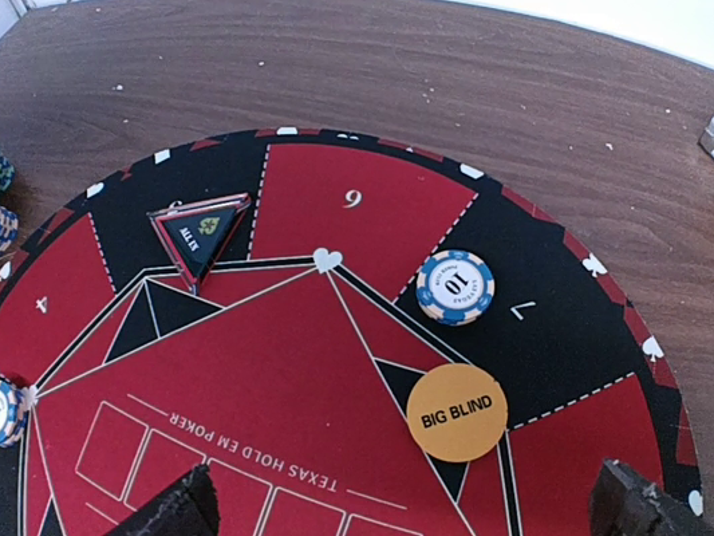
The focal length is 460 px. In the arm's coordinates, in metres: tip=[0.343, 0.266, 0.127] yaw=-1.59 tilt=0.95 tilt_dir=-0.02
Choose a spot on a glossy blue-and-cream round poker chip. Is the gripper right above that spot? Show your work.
Glossy blue-and-cream round poker chip: at (456, 286)
Going straight down, the gripper lands at: (409, 499)
Offset right in the picture: about 0.025 m
Offset up in the picture: about 0.104 m
Picture right, in the arm's axes = (cos(yaw), sin(yaw)) = (cos(-1.59), sin(-1.59)) = (-0.019, -1.000)
Picture up, in the arm's axes = (-sin(yaw), cos(yaw)) = (1.000, -0.019)
Move = offset right * picture right + offset up * picture up = 0.025 * (-0.019, -1.000) + 0.104 * (1.000, -0.019) = (0.104, -0.027) m
Target = tip + move = (0.343, 0.266) + (0.104, -0.027) = (0.447, 0.239) m
Length of the move = sqrt(0.104^2 + (-0.027)^2) = 0.107 m
Lined up (within 0.02 m)? 0.107 >= 0.02, so no
